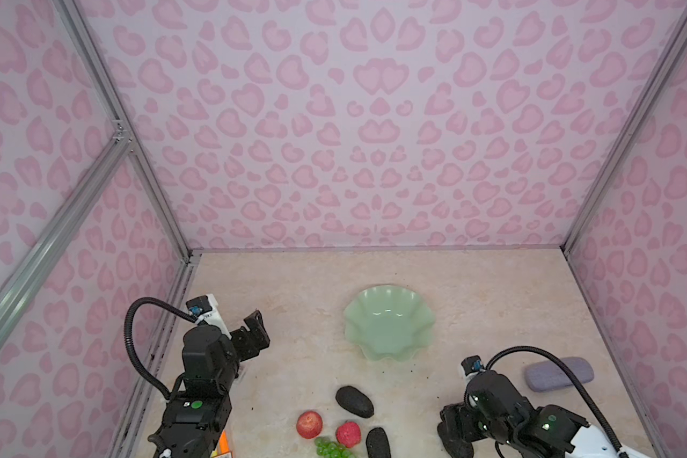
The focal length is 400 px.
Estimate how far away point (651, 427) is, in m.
0.927
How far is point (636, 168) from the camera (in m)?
0.976
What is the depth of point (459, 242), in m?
1.260
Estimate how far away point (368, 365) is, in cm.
98.2
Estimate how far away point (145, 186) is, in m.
1.051
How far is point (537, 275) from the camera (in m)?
1.183
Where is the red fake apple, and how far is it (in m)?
(309, 424), 0.846 m
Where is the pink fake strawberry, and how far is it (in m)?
(348, 434), 0.830 m
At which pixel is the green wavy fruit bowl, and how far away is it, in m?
(386, 321), 1.055 m
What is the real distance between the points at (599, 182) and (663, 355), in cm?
46.5
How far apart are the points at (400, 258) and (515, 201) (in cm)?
36.5
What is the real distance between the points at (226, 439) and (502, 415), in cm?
57.5
